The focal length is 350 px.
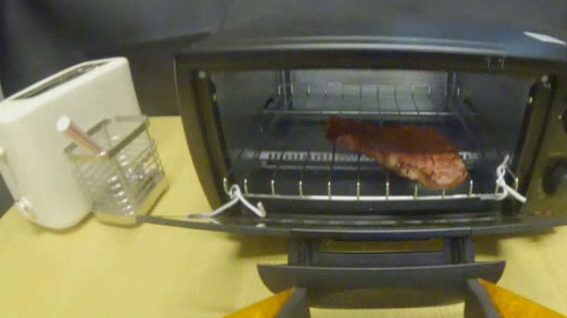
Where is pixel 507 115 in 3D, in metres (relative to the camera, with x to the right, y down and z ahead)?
(0.205, -0.045, 0.263)

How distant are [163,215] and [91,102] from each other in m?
0.185

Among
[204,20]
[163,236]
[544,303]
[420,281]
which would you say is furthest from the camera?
[204,20]

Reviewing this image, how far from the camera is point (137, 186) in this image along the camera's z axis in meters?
0.392

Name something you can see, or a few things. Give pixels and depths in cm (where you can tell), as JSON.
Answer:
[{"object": "white toaster", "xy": [53, 139]}, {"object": "wire basket", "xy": [122, 168]}, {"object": "black electric oven", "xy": [398, 67], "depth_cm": 20.8}, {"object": "door handle", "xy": [380, 272], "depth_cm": 14.3}]

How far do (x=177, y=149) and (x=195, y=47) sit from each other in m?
0.333

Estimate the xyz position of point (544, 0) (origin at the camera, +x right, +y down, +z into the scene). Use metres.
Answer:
(0.455, -0.336, 0.424)

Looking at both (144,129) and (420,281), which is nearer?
(420,281)

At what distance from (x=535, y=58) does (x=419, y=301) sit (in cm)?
19.8

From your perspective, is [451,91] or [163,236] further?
[451,91]

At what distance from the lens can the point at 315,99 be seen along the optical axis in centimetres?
53.1

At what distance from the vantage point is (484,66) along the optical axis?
0.192 meters

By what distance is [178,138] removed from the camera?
23.17 inches

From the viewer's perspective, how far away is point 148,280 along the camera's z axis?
1.018ft

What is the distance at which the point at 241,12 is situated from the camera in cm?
54.2

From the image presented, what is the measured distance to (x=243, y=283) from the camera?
0.971 feet

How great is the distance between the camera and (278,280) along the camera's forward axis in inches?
6.21

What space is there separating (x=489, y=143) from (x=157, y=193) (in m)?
0.409
